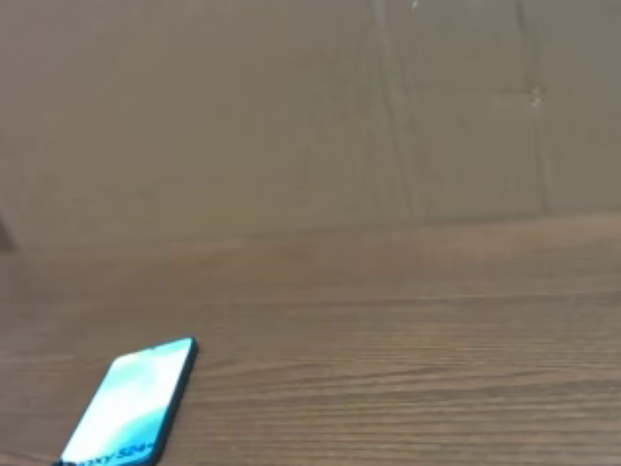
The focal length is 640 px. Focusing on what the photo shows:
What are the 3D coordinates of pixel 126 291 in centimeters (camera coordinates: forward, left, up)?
(75.8, 20.2, -6.8)

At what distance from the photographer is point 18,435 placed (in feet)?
1.747

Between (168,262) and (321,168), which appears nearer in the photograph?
(321,168)

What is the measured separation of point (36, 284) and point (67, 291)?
98 millimetres

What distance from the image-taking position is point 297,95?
2.281ft

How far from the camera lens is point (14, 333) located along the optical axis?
2.454ft

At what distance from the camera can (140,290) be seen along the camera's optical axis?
0.752 meters

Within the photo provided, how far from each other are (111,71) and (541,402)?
2.137ft

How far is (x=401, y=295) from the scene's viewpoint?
1.781 ft

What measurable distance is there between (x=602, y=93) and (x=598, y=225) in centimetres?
11.7

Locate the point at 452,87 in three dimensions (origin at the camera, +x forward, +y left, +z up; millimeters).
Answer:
(605, -138, 139)

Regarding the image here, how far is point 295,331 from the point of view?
1.784 ft

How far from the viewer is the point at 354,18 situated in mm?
629

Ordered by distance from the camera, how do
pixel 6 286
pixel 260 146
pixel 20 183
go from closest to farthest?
1. pixel 260 146
2. pixel 6 286
3. pixel 20 183

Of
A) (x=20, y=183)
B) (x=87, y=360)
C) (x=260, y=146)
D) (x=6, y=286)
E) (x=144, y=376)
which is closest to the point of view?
(x=144, y=376)

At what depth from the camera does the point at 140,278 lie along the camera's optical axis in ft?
2.582

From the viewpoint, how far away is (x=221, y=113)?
756mm

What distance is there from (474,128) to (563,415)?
336 millimetres

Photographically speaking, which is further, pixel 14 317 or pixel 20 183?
pixel 20 183

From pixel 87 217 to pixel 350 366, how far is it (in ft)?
1.956

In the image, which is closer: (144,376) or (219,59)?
(144,376)

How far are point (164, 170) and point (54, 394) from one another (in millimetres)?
338

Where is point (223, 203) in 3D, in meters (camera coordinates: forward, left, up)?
(0.811, 0.102, 0.035)
